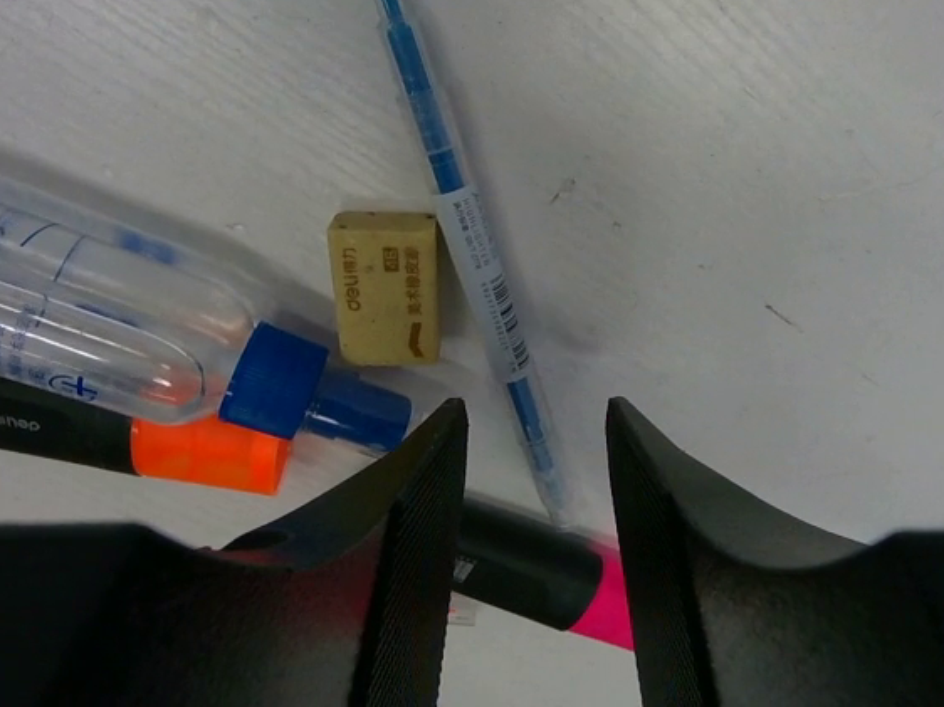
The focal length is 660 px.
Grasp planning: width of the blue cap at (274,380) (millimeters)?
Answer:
16 millimeters
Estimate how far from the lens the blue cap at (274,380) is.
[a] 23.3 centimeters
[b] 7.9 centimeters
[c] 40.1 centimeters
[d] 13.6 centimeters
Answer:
d
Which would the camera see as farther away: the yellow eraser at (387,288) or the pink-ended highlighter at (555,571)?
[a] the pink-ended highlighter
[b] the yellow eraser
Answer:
a
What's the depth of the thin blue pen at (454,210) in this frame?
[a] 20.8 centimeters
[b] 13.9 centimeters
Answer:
b
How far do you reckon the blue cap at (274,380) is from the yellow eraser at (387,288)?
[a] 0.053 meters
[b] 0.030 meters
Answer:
b
